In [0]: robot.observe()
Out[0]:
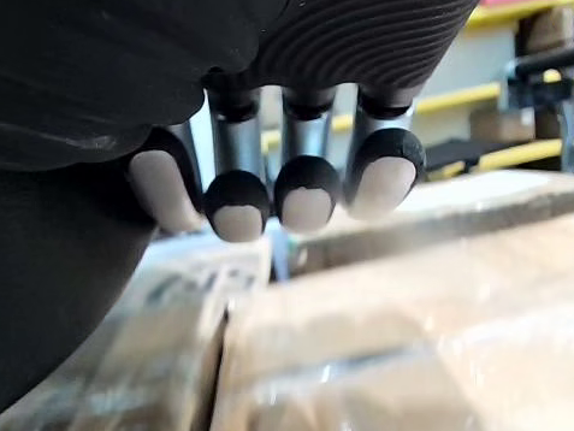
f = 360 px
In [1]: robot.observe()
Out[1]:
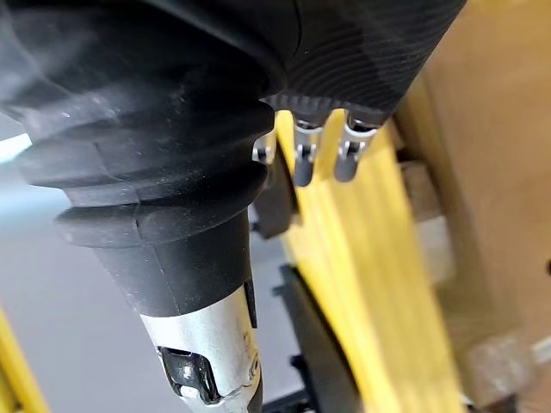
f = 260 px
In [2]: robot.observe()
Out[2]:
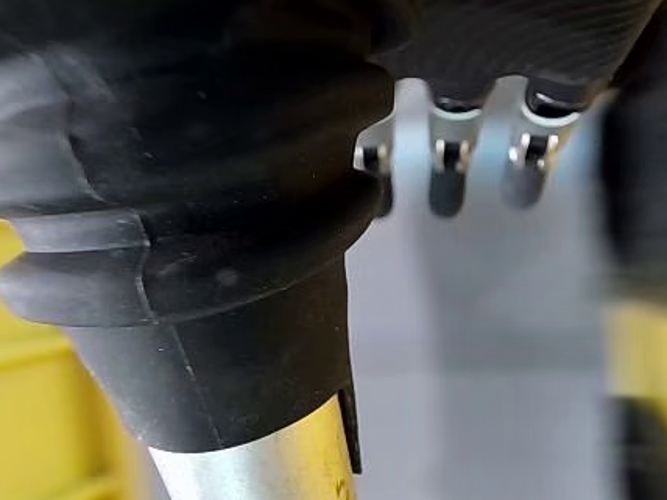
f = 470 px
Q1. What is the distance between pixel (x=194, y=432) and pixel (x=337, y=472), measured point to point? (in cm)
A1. 3.3

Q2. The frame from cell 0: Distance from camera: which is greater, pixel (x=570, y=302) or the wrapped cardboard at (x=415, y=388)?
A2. pixel (x=570, y=302)

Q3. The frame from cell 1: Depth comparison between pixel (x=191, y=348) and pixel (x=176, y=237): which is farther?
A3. pixel (x=191, y=348)

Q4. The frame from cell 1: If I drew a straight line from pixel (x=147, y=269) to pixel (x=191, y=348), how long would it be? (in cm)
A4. 3.5

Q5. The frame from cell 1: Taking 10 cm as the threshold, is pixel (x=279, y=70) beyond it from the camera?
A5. No

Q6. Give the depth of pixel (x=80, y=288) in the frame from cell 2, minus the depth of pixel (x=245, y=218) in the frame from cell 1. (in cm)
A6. -2.0

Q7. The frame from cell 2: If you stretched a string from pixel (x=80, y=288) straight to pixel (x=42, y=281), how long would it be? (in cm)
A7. 0.6

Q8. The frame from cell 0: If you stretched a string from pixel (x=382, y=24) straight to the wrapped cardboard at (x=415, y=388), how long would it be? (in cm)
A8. 8.6

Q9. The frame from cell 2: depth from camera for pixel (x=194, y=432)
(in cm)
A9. 8.1

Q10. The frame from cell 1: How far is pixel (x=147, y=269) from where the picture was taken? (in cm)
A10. 7.2

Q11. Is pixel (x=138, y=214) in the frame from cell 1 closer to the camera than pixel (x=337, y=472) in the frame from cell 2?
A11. Yes

